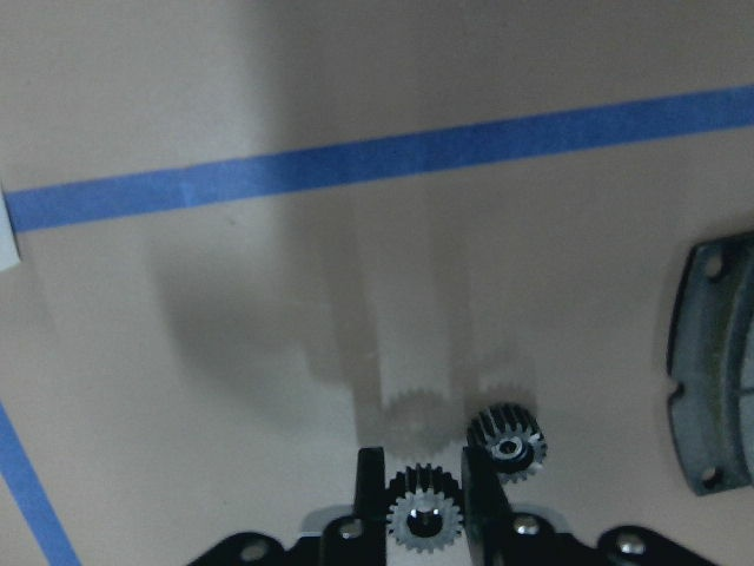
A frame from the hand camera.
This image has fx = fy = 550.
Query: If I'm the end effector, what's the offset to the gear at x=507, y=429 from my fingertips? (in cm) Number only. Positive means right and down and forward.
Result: 2.3, -1.7, -0.4
